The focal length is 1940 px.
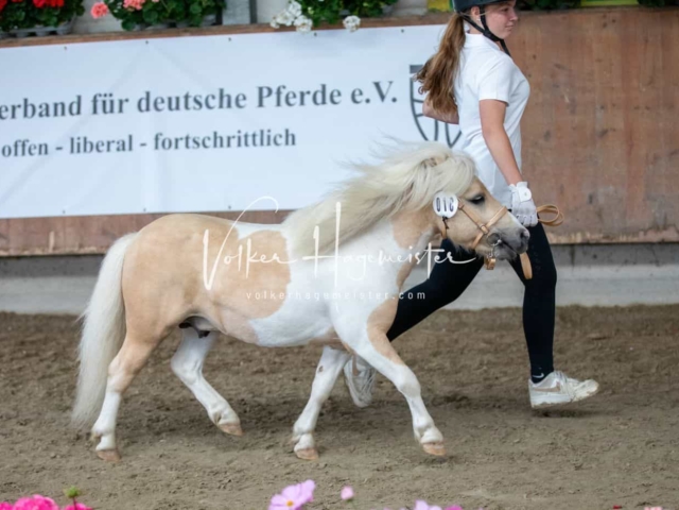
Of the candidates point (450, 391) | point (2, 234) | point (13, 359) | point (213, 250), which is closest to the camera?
point (213, 250)

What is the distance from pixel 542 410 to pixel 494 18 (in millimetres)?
1884

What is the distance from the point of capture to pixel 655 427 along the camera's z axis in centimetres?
799

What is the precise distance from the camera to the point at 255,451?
7777 mm

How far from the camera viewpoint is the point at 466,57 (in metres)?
7.89

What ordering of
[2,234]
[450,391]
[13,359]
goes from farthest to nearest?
[2,234] → [13,359] → [450,391]

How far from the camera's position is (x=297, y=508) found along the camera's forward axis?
12.7 feet

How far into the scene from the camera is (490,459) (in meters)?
7.32

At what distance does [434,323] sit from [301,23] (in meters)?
2.16

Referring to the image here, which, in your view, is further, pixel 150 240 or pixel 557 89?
pixel 557 89

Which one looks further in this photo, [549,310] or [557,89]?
[557,89]

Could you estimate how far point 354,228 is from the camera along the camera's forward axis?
7382 mm

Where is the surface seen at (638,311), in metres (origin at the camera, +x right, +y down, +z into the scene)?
(1.97, 0.37, 12.80)

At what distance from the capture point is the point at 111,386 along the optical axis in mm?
7705

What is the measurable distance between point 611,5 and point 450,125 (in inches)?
52.9

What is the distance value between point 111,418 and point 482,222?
166cm

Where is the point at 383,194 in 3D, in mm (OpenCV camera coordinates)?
(167, -227, 7335)

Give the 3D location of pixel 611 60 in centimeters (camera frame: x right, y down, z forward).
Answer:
(173, -124, 1235)

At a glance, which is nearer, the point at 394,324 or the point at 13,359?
the point at 394,324

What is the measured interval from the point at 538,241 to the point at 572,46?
4613 mm

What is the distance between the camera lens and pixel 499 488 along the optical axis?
659 centimetres

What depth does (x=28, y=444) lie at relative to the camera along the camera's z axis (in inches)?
319

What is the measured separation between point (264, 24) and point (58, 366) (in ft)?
9.84
